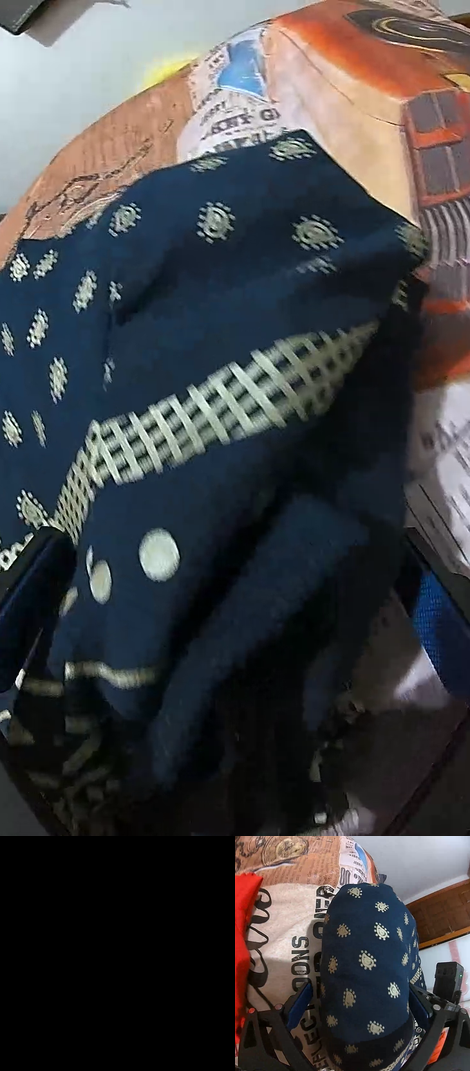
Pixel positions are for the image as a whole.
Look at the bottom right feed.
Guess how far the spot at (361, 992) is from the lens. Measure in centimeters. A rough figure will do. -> 7
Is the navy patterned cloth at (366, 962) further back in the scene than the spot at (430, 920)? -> no
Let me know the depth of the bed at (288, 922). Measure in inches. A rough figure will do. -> 5
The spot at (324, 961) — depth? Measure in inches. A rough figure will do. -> 4
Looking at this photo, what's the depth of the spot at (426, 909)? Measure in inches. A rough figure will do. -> 60
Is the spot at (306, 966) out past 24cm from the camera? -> no
